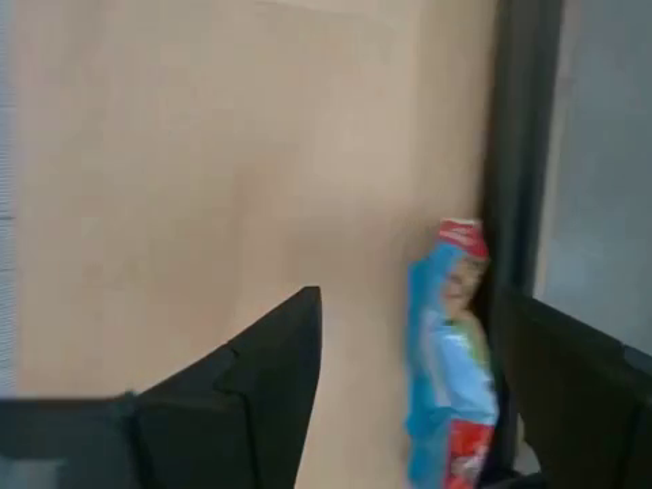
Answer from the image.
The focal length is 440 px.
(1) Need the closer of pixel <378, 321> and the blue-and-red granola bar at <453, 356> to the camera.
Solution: blue-and-red granola bar at <453, 356>
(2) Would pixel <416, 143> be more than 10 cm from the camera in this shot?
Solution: Yes
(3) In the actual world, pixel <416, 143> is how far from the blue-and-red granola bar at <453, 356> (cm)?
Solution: 8.2
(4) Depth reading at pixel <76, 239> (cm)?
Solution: 15.5
